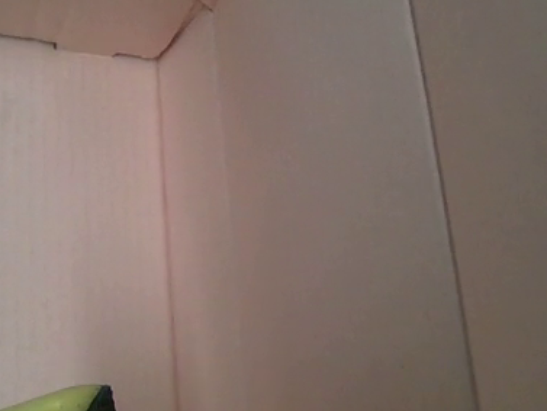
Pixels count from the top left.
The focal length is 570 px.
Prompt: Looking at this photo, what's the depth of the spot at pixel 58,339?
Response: 16.3 cm.

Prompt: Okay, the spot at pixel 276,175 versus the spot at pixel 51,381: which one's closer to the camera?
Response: The spot at pixel 276,175.

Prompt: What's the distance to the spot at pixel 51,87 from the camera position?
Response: 17.6 cm.

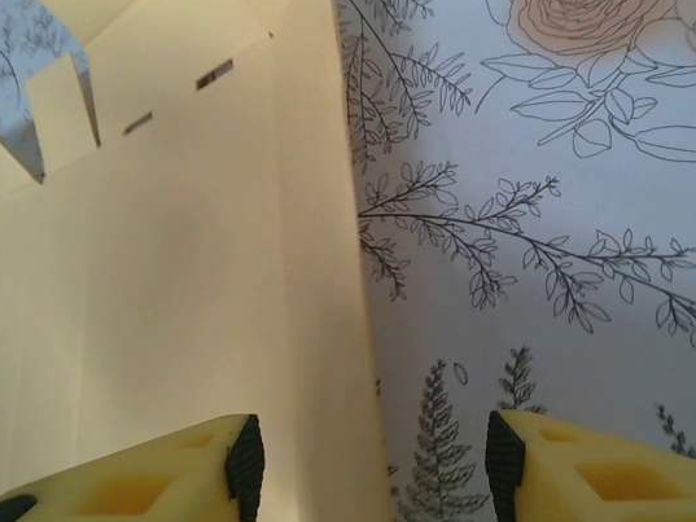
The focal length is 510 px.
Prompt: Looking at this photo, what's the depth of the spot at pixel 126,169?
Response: 19.8 cm.

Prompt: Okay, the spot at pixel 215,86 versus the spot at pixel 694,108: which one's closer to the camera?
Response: The spot at pixel 694,108.

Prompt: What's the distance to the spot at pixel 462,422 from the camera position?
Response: 11.6 cm.

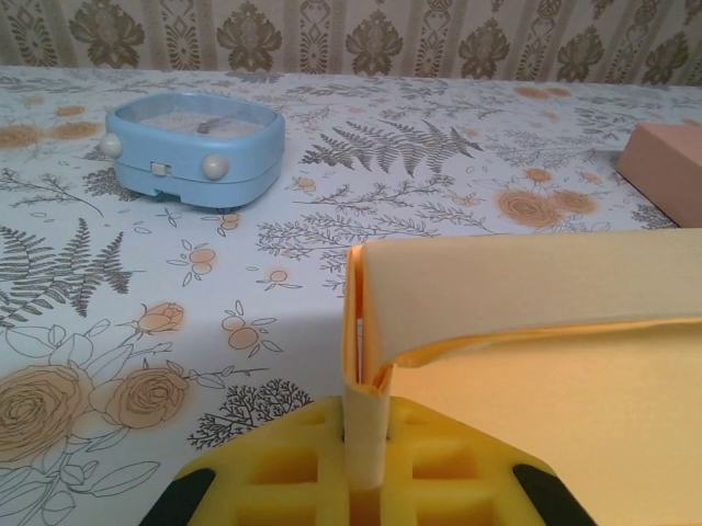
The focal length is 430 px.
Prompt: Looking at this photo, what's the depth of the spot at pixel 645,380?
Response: 10.9 cm.

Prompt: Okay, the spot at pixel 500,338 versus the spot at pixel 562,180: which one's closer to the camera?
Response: The spot at pixel 500,338.

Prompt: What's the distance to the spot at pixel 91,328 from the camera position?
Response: 18.3 cm.

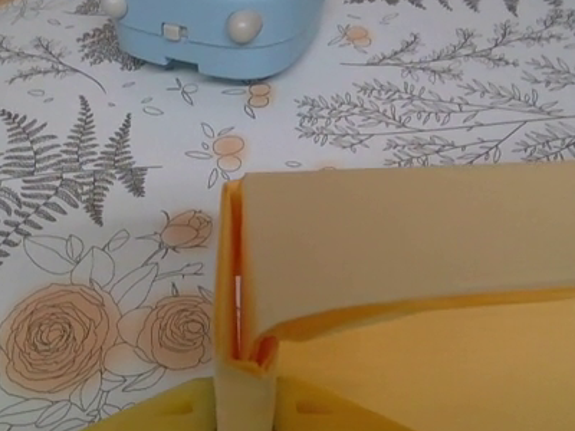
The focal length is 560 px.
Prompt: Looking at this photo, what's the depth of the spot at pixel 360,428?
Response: 7.4 cm.

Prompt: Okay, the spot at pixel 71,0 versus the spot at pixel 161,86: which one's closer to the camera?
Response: The spot at pixel 161,86.

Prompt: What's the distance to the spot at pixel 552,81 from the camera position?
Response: 25.1 cm.

